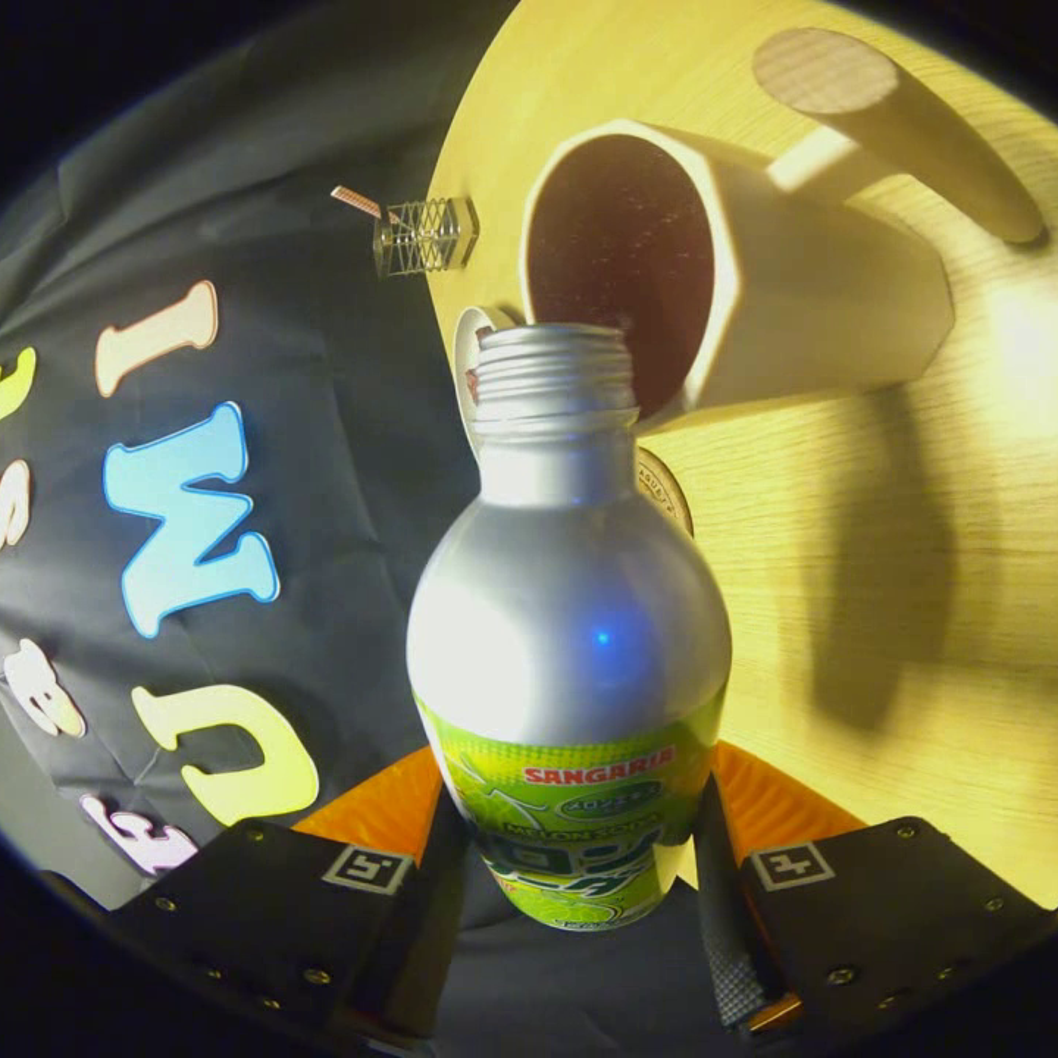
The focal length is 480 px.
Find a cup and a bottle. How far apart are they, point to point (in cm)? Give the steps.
Cup: at (775, 299), depth ≈ 6.4 cm
Bottle: at (565, 629), depth ≈ 7.2 cm
Offset in the image plane ≈ 7.0 cm
Depth offset = 7.2 − 6.4 = 0.8 cm
Distance = √(offset in the image plane² + depth offset²) = √(7.0² + 0.8²) = 7.0 cm
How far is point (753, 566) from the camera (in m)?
0.23
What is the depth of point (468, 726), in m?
0.08
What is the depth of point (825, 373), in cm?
9.1
